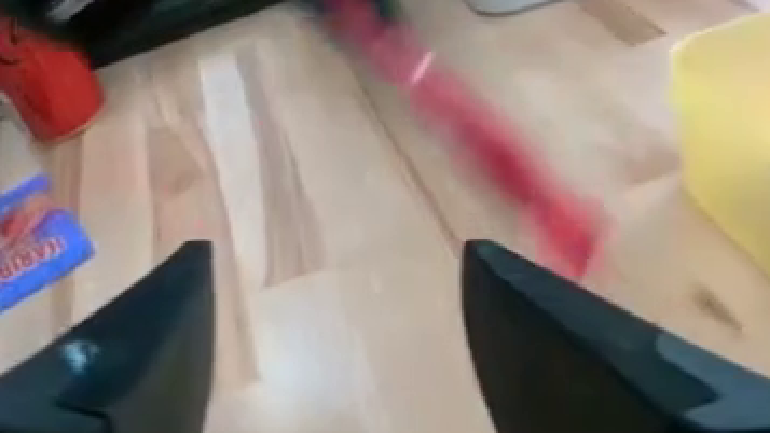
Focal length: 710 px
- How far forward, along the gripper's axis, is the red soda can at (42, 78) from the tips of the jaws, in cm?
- 34 cm
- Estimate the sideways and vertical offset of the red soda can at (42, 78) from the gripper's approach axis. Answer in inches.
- left: 7 in and down: 2 in
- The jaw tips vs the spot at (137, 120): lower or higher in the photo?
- lower
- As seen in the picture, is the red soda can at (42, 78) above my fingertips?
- yes
